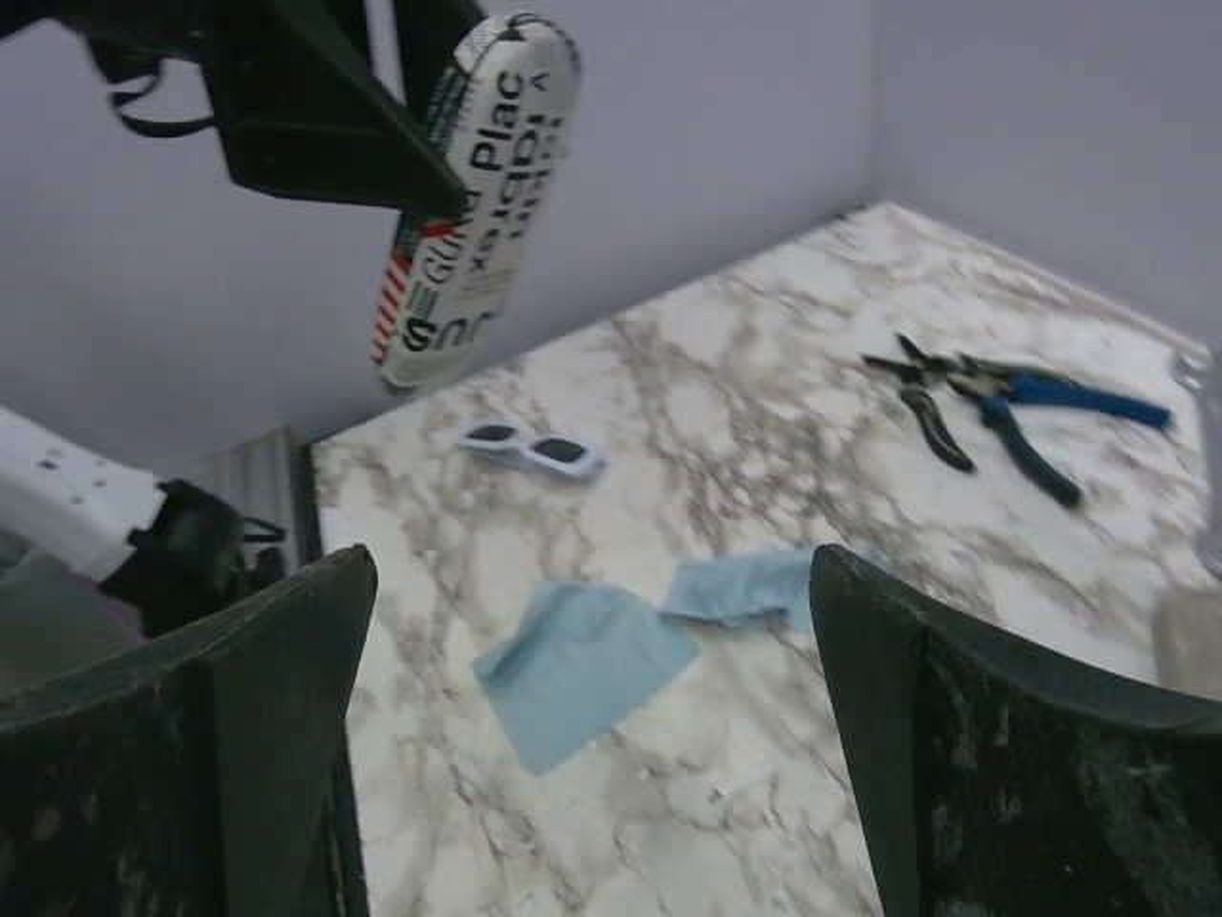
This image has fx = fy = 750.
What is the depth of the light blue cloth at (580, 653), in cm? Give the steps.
Physical span ≈ 12.7 cm
Endpoints: (499, 716), (646, 603)
Span in pixels = √((646 − 499)² + (716 − 603)²) = 185 px
Distance from the camera = focal length × physical span / span in pixels = 750 × 12.7 / 185 = 51.5 cm
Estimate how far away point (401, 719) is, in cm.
51.9
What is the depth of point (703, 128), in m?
0.800
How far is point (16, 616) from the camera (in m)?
0.685
